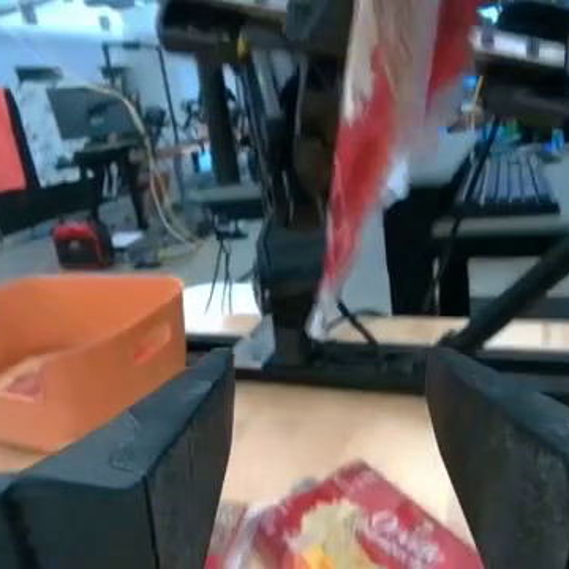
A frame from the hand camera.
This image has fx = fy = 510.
In this photo, the way the basket near (105, 353) must go, left or right, to reach the red popcorn packet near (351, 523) is right.
The way the basket near (105, 353) must go, vertically in the frame, to land at the red popcorn packet is down.
